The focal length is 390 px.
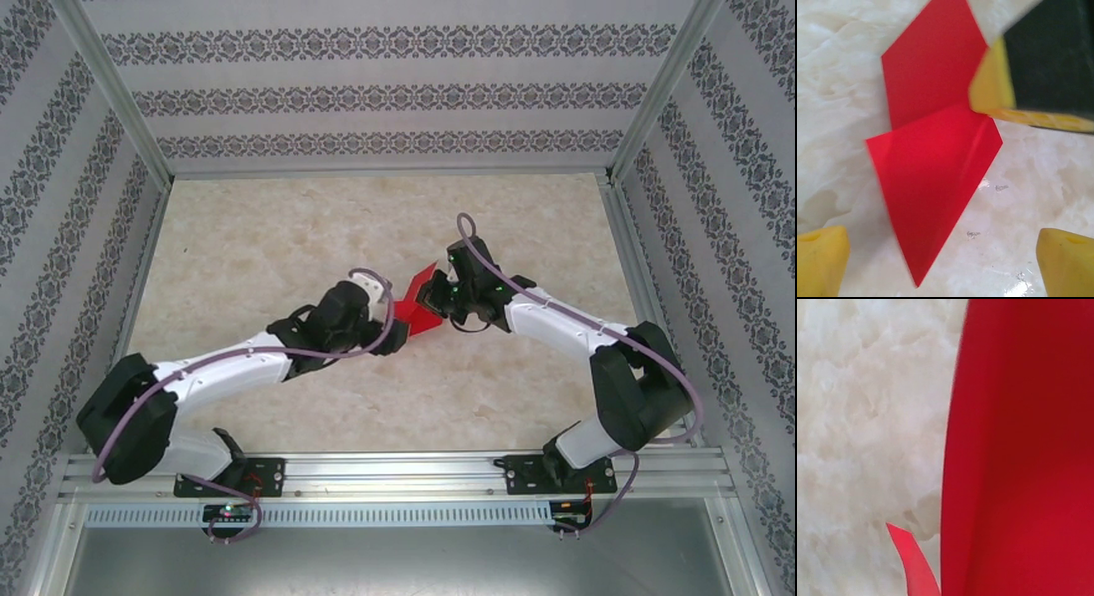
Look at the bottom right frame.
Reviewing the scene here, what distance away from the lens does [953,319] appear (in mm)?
203

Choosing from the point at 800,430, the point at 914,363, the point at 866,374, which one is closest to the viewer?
the point at 914,363

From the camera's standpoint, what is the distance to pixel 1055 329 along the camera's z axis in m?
0.157

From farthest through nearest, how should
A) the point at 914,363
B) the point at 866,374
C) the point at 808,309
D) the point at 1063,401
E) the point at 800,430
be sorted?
the point at 800,430
the point at 808,309
the point at 866,374
the point at 914,363
the point at 1063,401

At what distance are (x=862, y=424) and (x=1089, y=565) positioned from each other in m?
0.168

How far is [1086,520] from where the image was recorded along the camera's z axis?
15.6 cm

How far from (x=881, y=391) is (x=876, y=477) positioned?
56 mm

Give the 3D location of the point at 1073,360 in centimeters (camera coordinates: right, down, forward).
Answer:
(4.9, -3.3, 15.4)

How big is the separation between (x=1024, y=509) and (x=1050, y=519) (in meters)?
0.011

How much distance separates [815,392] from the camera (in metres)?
0.297

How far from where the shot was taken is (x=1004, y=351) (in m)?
0.163

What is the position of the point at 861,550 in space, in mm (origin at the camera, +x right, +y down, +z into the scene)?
(-62, 75, 281)

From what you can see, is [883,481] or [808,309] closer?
[883,481]

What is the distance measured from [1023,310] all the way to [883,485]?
143 millimetres

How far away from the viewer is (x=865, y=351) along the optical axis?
0.826 feet

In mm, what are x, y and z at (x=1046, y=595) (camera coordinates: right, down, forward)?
(44, 64, 164)

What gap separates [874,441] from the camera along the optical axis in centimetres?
25.6

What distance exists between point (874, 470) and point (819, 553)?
11.4cm

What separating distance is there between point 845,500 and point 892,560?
0.200ft

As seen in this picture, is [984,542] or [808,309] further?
[808,309]

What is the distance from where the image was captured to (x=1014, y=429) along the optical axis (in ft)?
0.545

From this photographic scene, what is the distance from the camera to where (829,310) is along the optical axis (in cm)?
27.2

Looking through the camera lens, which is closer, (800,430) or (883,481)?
(883,481)
